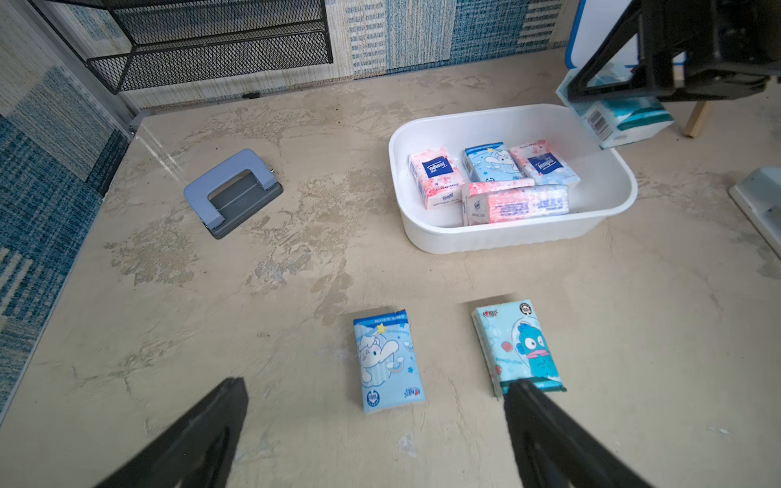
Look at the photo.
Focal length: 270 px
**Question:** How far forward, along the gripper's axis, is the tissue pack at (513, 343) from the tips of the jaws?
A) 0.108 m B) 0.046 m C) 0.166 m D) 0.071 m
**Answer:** A)

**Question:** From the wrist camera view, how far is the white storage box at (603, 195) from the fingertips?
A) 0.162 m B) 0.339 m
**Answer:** B)

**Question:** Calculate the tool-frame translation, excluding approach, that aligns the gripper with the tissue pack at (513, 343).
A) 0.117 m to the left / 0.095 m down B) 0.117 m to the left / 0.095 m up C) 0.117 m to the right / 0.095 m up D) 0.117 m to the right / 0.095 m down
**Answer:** D)

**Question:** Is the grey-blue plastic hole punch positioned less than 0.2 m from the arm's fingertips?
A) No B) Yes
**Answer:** A)

